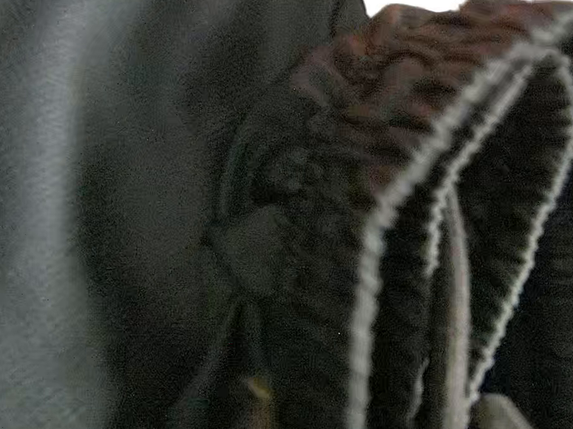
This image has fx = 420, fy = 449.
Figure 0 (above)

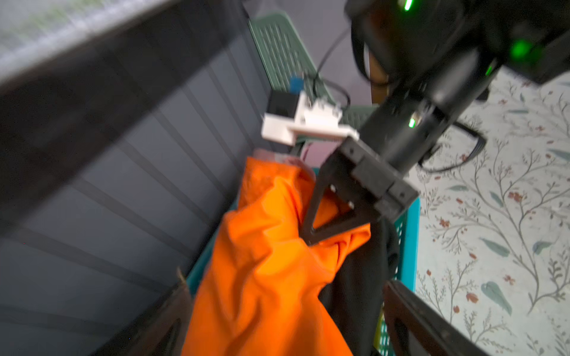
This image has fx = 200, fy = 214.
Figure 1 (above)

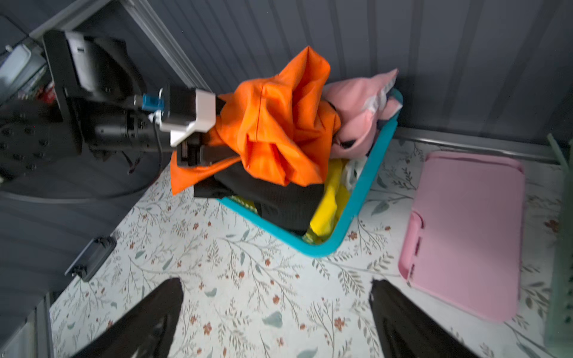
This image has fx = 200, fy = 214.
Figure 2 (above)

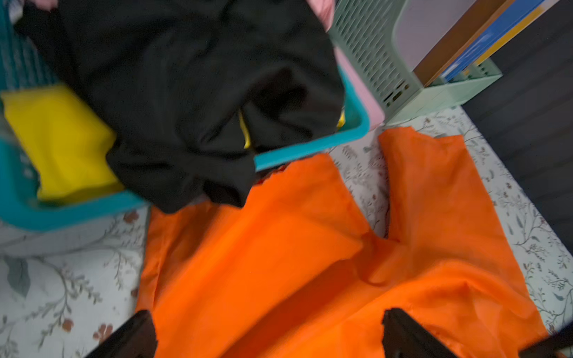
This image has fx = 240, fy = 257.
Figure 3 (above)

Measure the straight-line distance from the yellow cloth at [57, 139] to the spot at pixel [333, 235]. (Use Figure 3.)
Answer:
0.304 m.
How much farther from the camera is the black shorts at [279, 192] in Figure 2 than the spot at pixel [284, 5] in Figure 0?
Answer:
0.114 m.
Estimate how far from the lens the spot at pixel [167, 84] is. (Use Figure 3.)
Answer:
0.152 m.
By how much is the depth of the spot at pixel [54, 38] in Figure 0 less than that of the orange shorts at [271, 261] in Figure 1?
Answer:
0.064 m.
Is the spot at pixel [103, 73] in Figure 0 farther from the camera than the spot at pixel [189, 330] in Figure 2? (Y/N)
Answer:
N.
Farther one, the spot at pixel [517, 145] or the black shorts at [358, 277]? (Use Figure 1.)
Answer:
The spot at pixel [517, 145].
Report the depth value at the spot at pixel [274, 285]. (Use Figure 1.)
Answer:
0.150 m.
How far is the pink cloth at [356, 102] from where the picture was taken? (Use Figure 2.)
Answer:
0.246 m.
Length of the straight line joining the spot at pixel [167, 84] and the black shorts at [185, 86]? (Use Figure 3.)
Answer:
0.011 m.
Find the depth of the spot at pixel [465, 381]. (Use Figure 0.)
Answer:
0.081 m.
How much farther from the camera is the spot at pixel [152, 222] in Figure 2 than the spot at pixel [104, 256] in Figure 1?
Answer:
0.302 m.
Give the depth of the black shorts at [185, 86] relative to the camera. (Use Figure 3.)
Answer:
0.156 m.
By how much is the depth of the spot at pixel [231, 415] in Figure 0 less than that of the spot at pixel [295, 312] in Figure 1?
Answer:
0.033 m.
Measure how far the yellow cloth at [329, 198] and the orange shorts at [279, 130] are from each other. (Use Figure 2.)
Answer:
0.110 m.
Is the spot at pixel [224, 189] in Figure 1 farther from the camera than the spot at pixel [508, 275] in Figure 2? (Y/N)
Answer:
Y.
